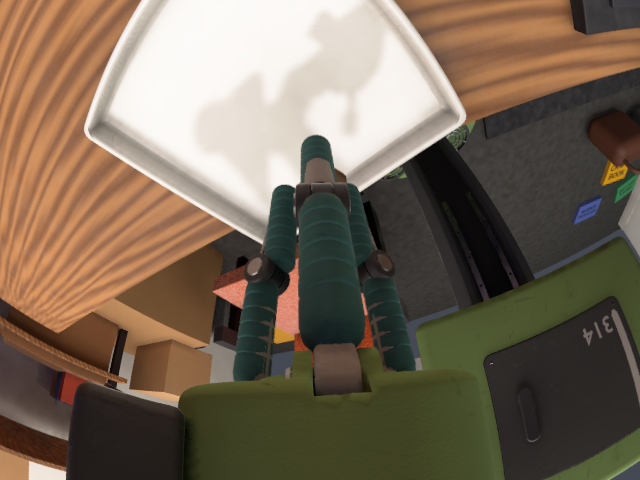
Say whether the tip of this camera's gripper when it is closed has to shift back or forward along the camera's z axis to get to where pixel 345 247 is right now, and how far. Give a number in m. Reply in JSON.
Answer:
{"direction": "back", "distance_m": 0.067}

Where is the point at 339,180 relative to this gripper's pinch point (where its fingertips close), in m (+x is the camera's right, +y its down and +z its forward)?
(0.011, -0.006, 0.001)

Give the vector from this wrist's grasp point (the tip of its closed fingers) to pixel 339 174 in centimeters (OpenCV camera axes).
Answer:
(1.1, -0.9, 0.1)

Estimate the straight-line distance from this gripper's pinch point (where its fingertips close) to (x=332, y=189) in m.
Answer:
0.050

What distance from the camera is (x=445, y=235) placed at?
49.6 cm

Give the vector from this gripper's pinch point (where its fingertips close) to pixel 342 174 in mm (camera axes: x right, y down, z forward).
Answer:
(13, -10, 2)

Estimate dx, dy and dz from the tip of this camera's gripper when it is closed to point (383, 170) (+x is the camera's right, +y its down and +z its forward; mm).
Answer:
(52, -33, 79)

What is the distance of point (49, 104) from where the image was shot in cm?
14.0

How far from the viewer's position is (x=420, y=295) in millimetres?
2067

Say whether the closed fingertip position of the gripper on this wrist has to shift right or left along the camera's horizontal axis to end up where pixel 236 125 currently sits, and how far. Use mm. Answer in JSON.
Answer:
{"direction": "left", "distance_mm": 63}

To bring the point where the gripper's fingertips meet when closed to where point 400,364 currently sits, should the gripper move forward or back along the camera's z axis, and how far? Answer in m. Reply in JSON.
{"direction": "back", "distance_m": 0.045}

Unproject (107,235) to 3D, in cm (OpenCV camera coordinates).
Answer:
(-27.5, -0.6, 27.9)

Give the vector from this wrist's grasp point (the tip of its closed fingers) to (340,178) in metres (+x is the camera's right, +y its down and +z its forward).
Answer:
(0.011, -0.007, 0.001)

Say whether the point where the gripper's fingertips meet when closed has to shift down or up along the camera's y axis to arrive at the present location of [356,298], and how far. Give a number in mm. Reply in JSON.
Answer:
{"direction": "down", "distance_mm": 34}

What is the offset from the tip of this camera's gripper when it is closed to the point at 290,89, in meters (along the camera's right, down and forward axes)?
(-0.019, -0.085, 0.045)

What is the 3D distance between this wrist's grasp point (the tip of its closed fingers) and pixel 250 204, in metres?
0.144

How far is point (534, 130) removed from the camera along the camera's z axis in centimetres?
94.2
